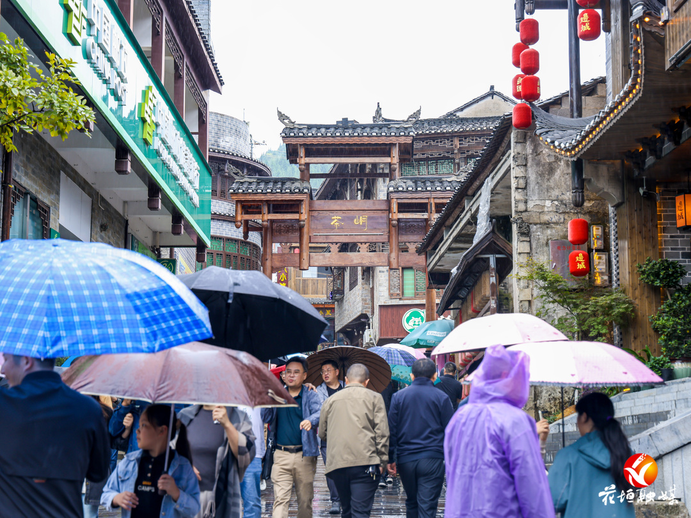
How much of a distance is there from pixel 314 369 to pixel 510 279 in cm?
982

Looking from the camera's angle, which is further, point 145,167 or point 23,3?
point 145,167

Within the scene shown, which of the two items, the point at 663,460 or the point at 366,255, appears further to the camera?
the point at 366,255

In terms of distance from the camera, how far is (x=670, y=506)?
738 cm

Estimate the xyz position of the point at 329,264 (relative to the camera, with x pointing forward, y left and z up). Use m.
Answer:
(27.17, 0.56, -0.19)

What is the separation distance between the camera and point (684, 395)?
9.84m

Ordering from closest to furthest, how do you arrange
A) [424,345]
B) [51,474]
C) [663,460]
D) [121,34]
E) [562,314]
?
[51,474]
[663,460]
[121,34]
[562,314]
[424,345]

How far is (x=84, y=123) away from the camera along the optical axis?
1026 cm

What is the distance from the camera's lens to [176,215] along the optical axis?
16453 mm

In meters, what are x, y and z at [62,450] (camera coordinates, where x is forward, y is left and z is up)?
(3.93, 1.46, -0.99)

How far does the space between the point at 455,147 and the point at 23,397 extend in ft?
107

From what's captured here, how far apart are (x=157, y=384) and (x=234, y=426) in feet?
4.20

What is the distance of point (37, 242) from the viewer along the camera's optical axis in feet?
13.2

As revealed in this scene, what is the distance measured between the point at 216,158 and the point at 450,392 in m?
28.0

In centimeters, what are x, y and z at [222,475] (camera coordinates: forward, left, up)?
(578, 93, -164)

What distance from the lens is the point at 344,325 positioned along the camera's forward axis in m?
41.8

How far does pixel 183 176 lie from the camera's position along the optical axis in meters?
15.8

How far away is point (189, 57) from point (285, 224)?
932 cm

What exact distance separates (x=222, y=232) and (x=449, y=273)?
14935mm

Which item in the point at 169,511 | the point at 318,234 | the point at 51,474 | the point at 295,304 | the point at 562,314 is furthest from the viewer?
the point at 318,234

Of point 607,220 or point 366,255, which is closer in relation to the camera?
point 607,220

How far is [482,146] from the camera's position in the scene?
3516 centimetres

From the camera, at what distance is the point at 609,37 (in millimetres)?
15156
